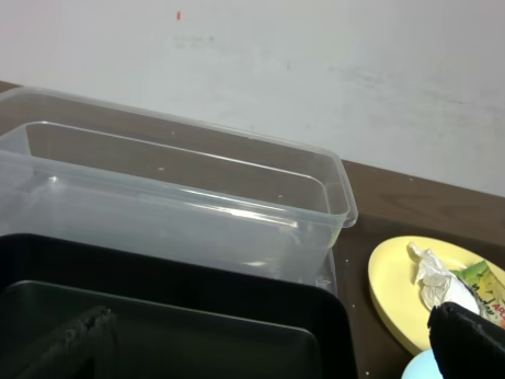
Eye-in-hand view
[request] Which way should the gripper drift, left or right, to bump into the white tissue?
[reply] Right
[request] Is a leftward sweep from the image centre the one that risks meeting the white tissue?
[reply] No
